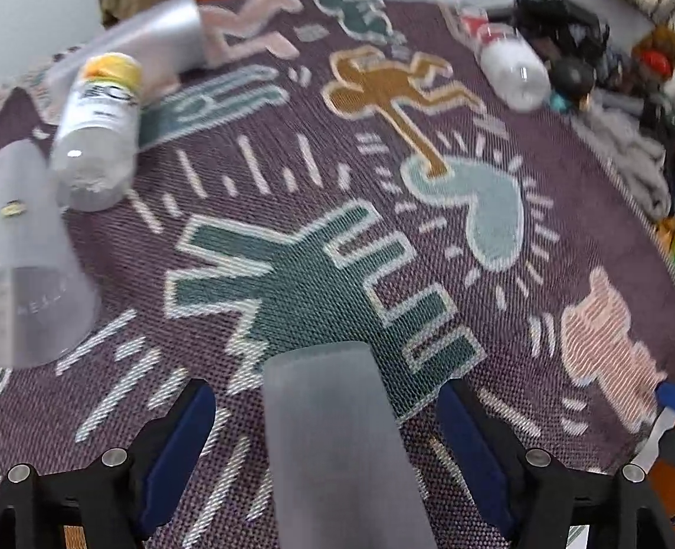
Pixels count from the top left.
(1) Is the gap between the camera and the spot at (275, 145) smaller than 20in?
Solution: yep
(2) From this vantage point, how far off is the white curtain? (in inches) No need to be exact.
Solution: The camera can't see the white curtain from here.
(3) Locate a silver tumbler with one point.
Solution: (156, 36)
(4) Give a pixel on the patterned purple cloth, and its distance along the optical axis in inches.
Solution: (527, 160), 12in
(5) Give a pixel on a yellow-capped bottle, and its distance along the optical axis in inches.
Solution: (100, 136), 7in
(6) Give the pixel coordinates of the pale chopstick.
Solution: I can't tell, because I don't see any pale chopstick.
